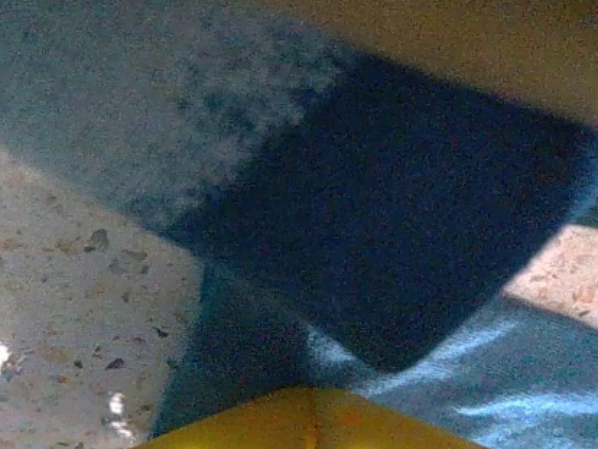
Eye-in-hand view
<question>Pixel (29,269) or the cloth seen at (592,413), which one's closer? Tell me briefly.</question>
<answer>That's pixel (29,269).</answer>
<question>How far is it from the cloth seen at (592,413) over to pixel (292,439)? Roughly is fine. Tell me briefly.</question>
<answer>It's about 0.07 metres.</answer>
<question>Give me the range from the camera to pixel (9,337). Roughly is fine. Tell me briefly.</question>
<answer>Its depth is about 0.08 metres.</answer>
